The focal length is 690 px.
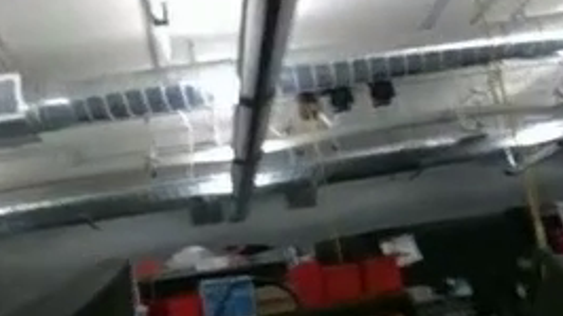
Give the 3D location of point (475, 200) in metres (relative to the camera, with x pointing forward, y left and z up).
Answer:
(5.551, -1.567, -0.343)

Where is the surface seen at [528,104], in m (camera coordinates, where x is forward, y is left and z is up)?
(5.585, -2.005, 0.431)

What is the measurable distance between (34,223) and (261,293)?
3396 mm

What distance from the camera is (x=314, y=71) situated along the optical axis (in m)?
4.70

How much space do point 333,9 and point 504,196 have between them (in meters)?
2.30

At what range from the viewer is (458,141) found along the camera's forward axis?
549.1 centimetres

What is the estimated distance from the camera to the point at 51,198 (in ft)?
17.30

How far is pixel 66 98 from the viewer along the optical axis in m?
4.47

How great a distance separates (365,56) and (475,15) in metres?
0.81

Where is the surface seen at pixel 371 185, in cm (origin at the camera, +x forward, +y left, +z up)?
(562.0, -73.6, -22.6)

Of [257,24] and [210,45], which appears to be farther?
[210,45]

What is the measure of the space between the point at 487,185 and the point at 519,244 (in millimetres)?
533

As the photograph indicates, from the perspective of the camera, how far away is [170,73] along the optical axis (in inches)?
178.56

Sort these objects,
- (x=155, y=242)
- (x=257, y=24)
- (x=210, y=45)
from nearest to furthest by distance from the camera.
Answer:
1. (x=257, y=24)
2. (x=210, y=45)
3. (x=155, y=242)

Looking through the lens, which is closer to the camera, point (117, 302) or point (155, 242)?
point (117, 302)

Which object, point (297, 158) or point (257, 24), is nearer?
point (257, 24)

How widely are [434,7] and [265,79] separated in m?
1.77

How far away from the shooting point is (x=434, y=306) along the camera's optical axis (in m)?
5.31

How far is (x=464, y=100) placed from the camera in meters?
5.54

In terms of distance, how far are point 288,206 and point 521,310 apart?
197.8 centimetres

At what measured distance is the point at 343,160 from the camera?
213.17 inches

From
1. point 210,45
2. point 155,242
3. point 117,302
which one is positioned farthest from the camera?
point 155,242

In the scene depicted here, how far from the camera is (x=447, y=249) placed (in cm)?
548.8
